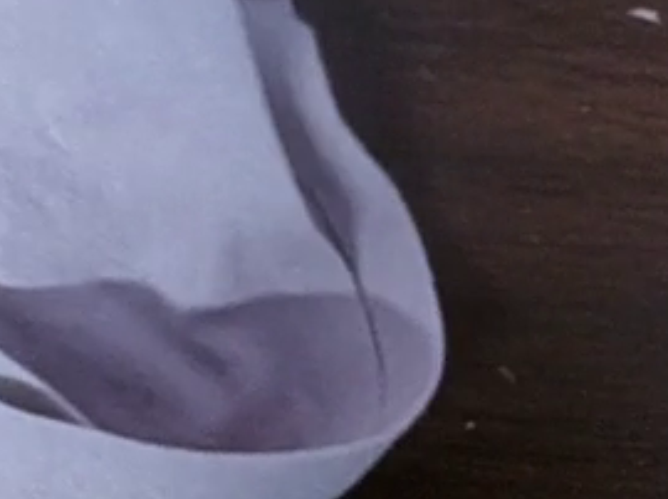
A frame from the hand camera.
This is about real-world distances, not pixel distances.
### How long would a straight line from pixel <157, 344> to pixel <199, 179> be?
0.019m

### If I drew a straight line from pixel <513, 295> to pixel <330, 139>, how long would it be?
0.027m

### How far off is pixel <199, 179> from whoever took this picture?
0.091m

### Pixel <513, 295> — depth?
0.094m

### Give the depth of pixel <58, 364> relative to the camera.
0.093m

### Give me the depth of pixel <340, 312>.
0.091m

